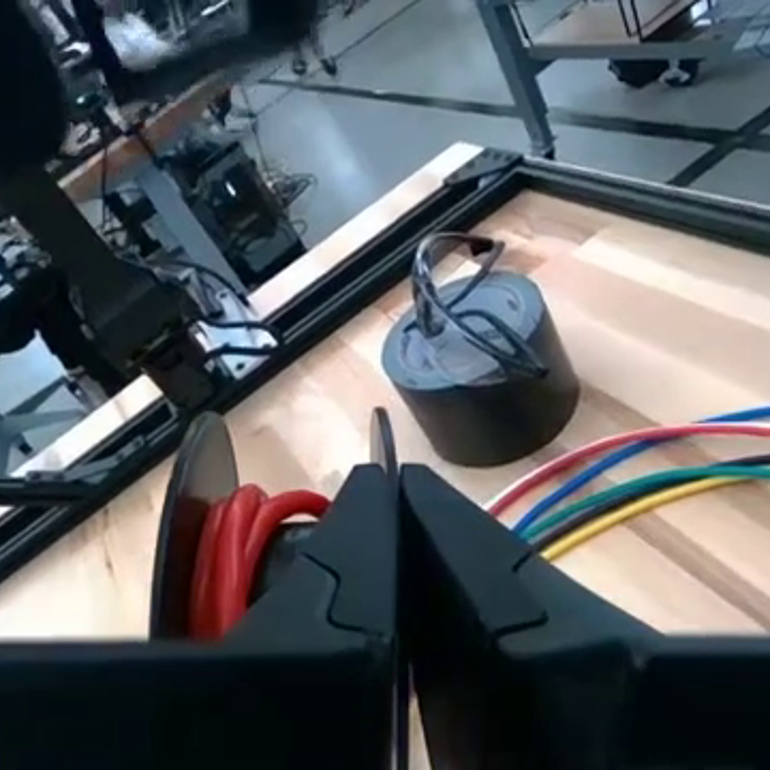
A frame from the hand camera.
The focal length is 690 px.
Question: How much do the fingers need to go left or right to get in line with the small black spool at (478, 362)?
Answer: Approximately 7.6 centimeters to the right.

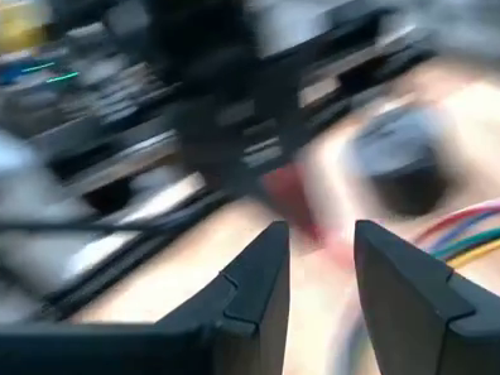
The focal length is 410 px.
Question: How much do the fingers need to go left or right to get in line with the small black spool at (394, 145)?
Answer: Approximately 10.1 centimeters to the right.

